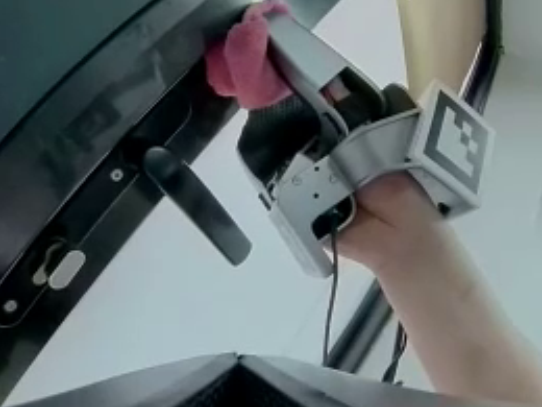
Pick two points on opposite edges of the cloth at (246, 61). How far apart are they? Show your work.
Physical span: about 7.0 cm
Edges: (244, 12), (249, 110)
Span in the image = sqrt((249 - 244)^2 + (110 - 12)^2) = 98 px
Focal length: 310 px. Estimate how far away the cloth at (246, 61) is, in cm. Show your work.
Distance = focal length * physical span / span in the image = 310 * 7.0 / 98 = 22.1 cm
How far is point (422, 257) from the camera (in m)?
0.188
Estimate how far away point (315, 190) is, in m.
0.187
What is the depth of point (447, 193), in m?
0.176
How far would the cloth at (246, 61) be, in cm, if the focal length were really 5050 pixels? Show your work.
Distance = focal length * physical span / span in the image = 5050 * 7.0 / 98 = 360.7 cm
